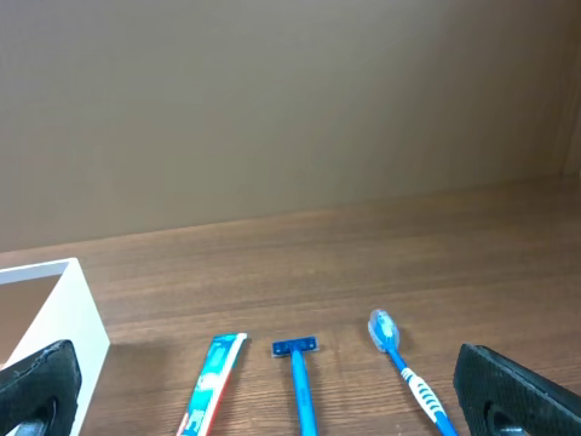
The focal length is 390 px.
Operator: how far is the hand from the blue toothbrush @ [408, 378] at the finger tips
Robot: 10.0 in
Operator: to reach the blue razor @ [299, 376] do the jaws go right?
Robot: yes
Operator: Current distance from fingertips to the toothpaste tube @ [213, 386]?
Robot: 9.5 in
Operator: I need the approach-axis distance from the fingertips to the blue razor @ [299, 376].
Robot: 6.3 in
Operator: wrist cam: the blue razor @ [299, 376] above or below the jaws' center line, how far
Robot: 6.8 in down
